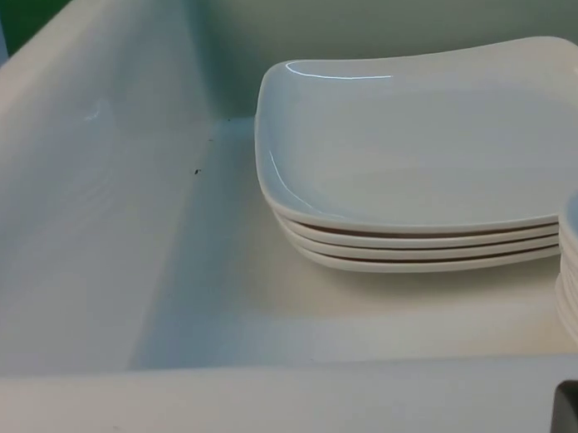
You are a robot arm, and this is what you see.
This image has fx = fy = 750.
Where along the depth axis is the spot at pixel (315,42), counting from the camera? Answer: 22.7 inches
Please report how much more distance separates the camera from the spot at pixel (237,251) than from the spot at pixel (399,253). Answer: 2.5 inches
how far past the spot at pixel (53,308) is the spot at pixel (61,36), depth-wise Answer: 2.5 inches
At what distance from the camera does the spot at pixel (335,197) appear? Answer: 16.4 inches
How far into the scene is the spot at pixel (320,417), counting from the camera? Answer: 5.0 inches
